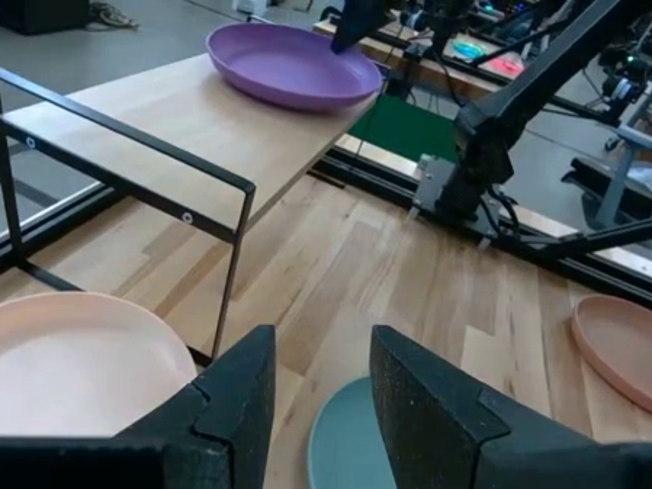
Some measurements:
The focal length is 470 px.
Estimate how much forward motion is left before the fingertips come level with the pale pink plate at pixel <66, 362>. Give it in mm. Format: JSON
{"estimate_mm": 217}
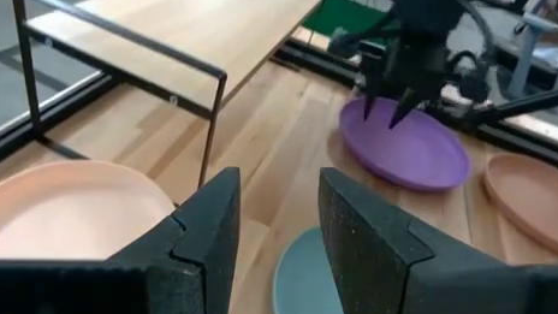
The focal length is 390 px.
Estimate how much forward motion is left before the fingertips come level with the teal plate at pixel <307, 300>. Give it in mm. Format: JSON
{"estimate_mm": 179}
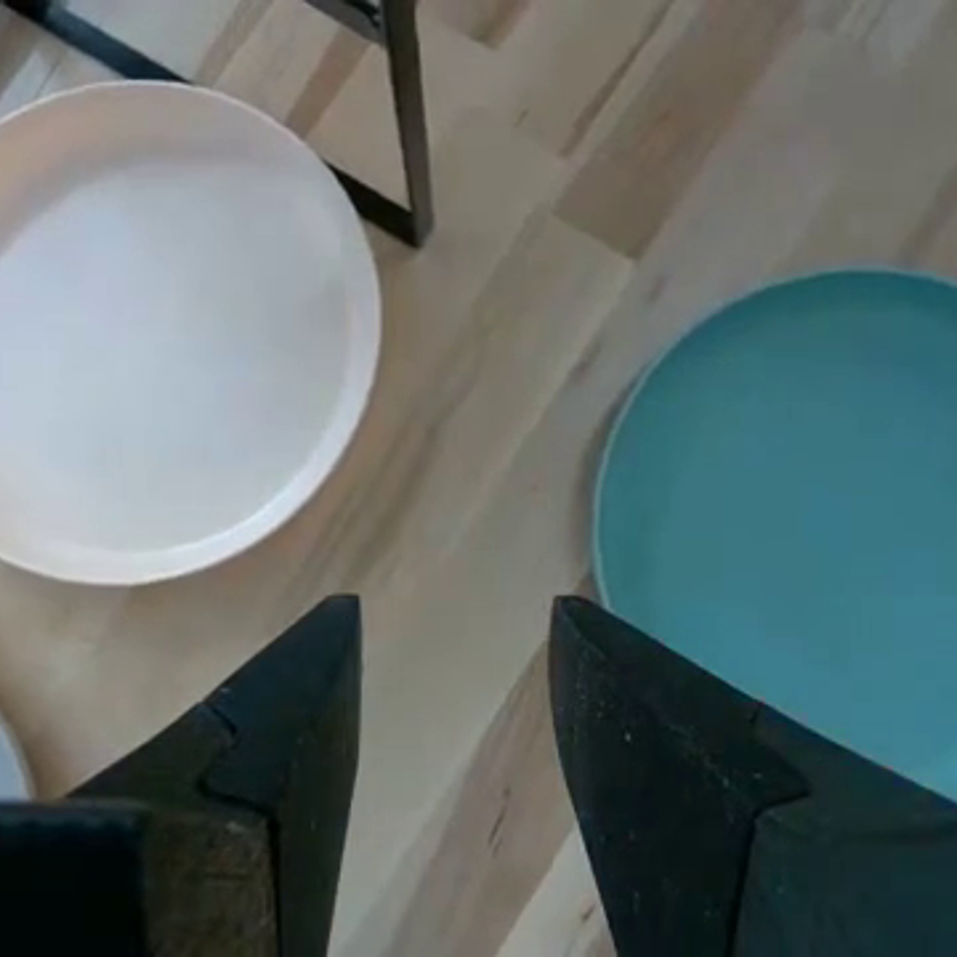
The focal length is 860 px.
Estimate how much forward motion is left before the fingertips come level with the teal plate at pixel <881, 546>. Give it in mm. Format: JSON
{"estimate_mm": 182}
